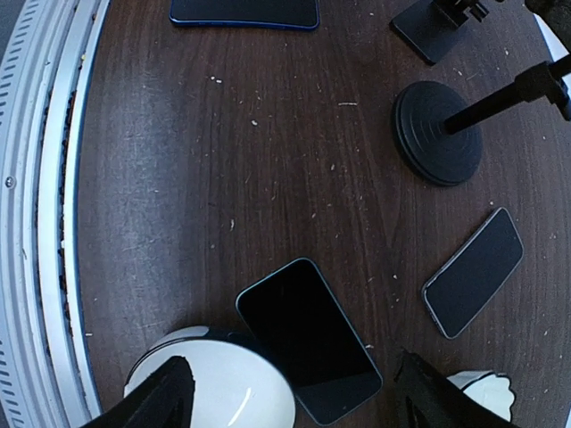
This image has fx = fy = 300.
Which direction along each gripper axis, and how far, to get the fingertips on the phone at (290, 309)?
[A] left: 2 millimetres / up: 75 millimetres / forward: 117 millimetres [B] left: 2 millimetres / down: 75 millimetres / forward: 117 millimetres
[B] left: 2 millimetres / down: 75 millimetres / forward: 117 millimetres
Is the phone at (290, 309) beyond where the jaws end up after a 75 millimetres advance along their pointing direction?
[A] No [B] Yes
[B] Yes
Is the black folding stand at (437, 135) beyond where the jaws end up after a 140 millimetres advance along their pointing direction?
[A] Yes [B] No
[A] Yes
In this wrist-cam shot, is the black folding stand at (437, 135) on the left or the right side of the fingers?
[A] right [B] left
[A] right
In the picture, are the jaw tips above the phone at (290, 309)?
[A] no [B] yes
[A] no
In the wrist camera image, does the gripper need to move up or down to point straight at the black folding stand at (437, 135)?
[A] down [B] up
[B] up
